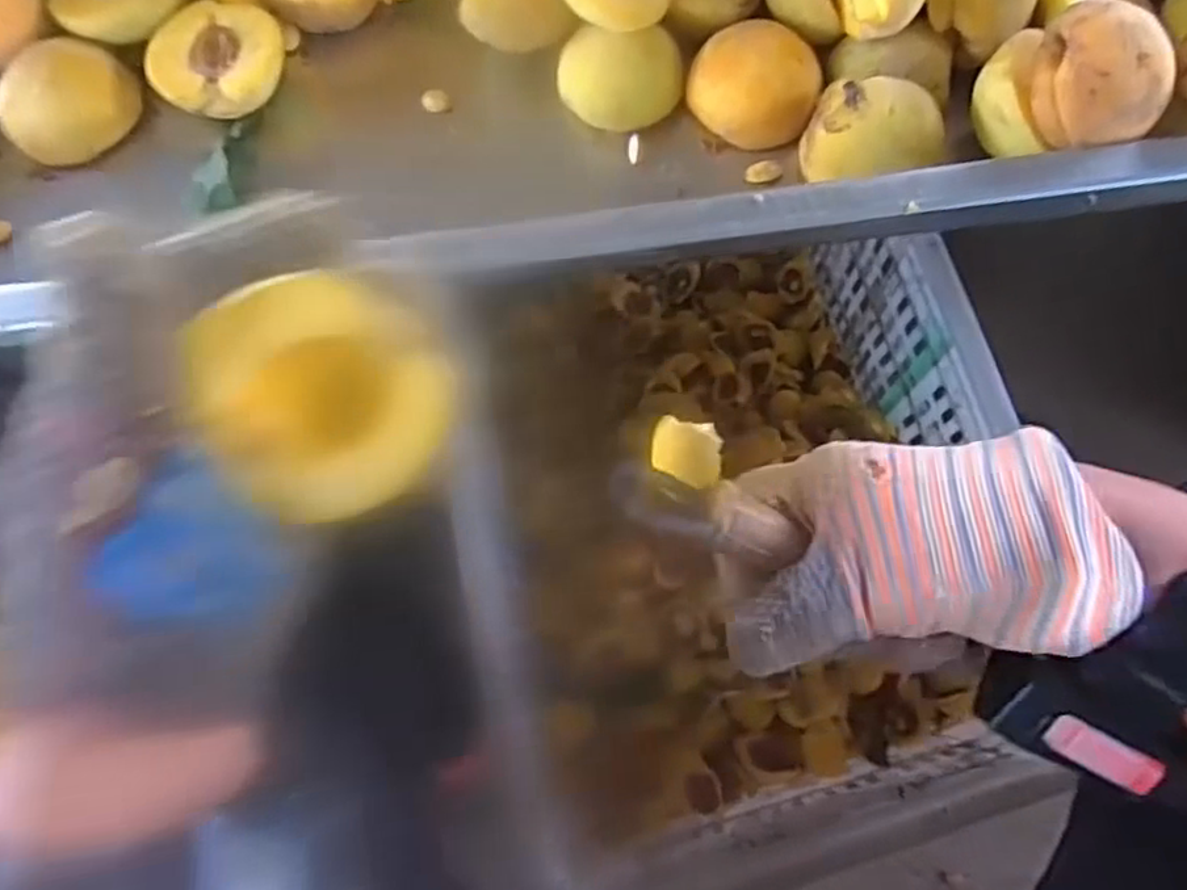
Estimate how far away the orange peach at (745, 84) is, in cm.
42.0
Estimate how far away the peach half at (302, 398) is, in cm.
24.0
